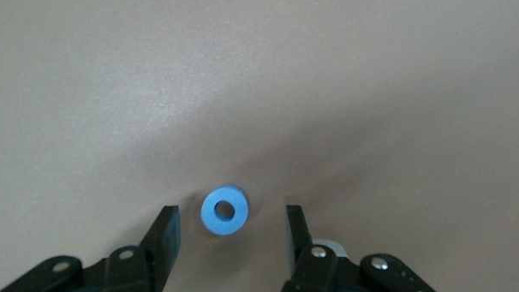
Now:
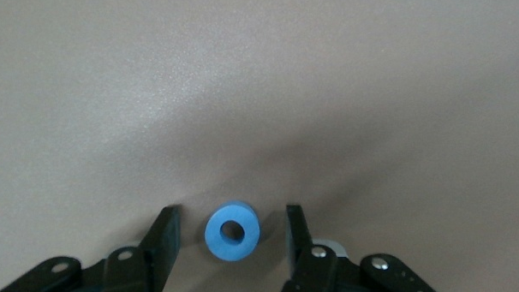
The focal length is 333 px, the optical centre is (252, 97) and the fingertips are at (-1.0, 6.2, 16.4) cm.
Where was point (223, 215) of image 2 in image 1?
[216, 196]
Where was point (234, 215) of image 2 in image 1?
[226, 196]
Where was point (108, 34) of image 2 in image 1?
[118, 40]
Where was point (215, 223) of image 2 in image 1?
[209, 203]
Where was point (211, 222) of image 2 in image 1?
[207, 202]
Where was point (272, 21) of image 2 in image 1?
[260, 31]
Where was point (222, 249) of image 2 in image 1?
[216, 225]
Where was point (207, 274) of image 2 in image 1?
[203, 247]
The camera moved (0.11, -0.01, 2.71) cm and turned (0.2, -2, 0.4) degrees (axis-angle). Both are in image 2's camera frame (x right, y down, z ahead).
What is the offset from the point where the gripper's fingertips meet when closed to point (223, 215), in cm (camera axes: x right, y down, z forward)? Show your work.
In image 1: (216, 196)
Lens distortion: small
With the camera's turn undone = (216, 196) rotated by (-0.2, 2, -0.4) degrees = (228, 197)
Parallax in y = 197 - 215 = -18 px
Pixels from centre = 197 - 97 = 100 px
Depth = (focal length * move down - pixels from centre * move ahead) / parallax = (333 * (-0.01) - 100 * 2.71) / (-18) = (-3.33 - 271) / (-18) = -274.33 / (-18) = 15.2 cm
Right of the camera = (x - centre x) * depth / focal length = (223 - 252) * 15.2 / 333 = -1.3 cm
Down from the camera = (y - centre y) * depth / focal length = (215 - 97) * 15.2 / 333 = 5.4 cm
Offset = (right, down, depth) - fingertips = (-1.3, 5.4, 15.2) - (-1.0, 6.2, 16.4) = (-0.3, -0.8, -1.2) cm
Would the fingertips close on that exact spot? yes
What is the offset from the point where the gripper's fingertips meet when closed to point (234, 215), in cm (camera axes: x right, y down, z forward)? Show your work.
In image 1: (226, 196)
Lens distortion: small
With the camera's turn undone = (226, 196) rotated by (-0.2, 2, -0.4) degrees = (238, 197)
Parallax in y = 197 - 215 = -18 px
Pixels from centre = 197 - 97 = 100 px
Depth = (focal length * move down - pixels from centre * move ahead) / parallax = (333 * (-0.01) - 100 * 2.71) / (-18) = (-3.33 - 271) / (-18) = -274.33 / (-18) = 15.2 cm
Right of the camera = (x - centre x) * depth / focal length = (234 - 252) * 15.2 / 333 = -0.8 cm
Down from the camera = (y - centre y) * depth / focal length = (215 - 97) * 15.2 / 333 = 5.4 cm
Offset = (right, down, depth) - fingertips = (-0.8, 5.4, 15.2) - (-1.0, 6.2, 16.4) = (0.2, -0.8, -1.2) cm
Would the fingertips close on that exact spot? yes
